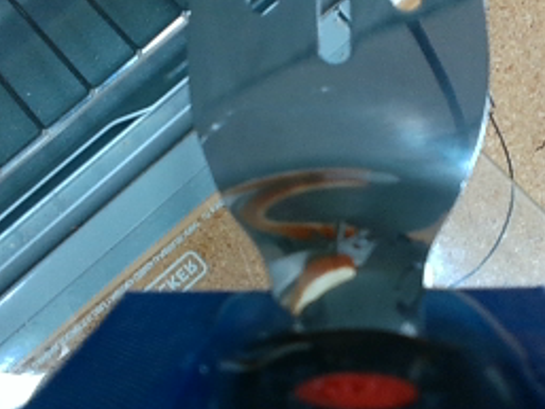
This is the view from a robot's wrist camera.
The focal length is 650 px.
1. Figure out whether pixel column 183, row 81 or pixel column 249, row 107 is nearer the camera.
Looks like pixel column 249, row 107.
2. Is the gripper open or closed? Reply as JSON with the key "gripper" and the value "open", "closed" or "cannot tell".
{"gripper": "cannot tell"}
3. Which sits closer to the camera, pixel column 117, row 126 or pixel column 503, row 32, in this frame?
pixel column 117, row 126
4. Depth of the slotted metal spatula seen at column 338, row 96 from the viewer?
The camera is 10.0 cm from the slotted metal spatula seen at column 338, row 96.
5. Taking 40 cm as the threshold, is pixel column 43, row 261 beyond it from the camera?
no
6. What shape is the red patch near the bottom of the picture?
a flattened oval
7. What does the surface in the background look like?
tan and speckled, like cork
